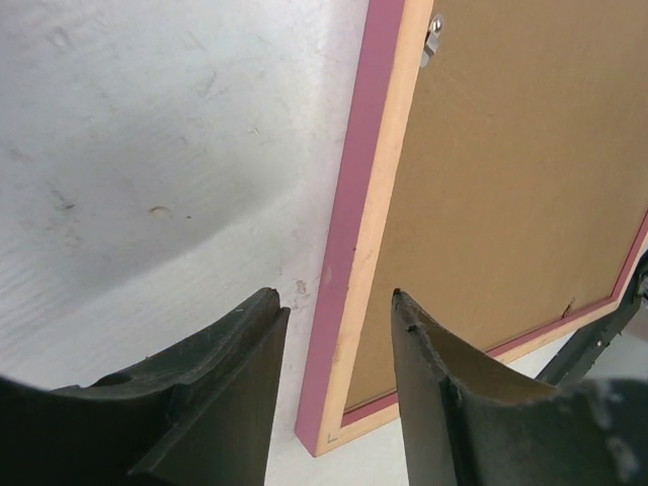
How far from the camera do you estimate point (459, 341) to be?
0.10 m

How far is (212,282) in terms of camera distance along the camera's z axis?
181 millimetres

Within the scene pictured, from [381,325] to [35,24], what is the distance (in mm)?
195

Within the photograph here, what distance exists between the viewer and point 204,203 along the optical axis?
0.17 m

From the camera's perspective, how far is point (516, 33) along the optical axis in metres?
0.22

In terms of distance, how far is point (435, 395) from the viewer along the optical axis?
0.215 ft

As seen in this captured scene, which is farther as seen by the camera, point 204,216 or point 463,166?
point 463,166

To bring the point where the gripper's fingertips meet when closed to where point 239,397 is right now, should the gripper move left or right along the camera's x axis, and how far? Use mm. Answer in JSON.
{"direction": "left", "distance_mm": 21}

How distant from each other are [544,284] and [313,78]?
28.7cm

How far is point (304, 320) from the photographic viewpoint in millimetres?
221

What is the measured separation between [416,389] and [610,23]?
0.30m

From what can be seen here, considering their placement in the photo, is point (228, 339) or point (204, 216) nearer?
point (228, 339)

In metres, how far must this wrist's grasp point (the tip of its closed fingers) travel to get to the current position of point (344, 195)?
0.06

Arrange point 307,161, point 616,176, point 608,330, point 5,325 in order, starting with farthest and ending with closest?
point 608,330 → point 616,176 → point 307,161 → point 5,325

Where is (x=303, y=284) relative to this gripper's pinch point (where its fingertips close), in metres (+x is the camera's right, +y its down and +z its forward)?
(-0.014, 0.001, 0.062)

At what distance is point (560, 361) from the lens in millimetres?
503

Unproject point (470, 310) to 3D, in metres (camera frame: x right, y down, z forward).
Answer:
(0.103, 0.047, 0.300)

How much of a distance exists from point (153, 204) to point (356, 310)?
105 mm

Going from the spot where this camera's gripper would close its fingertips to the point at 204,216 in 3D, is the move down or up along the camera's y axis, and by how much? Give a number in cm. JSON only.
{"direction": "up", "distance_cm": 2.9}

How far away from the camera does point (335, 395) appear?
0.749 feet

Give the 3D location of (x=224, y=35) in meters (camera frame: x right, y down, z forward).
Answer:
(-0.033, -0.068, 0.146)

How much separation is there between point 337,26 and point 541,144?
0.559ft

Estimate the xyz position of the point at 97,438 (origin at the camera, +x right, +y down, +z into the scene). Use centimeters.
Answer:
(-2.5, 2.1, 4.8)

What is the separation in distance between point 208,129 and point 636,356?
36.04 inches

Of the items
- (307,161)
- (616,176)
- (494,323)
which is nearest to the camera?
(307,161)

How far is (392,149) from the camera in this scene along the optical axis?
18.4 cm
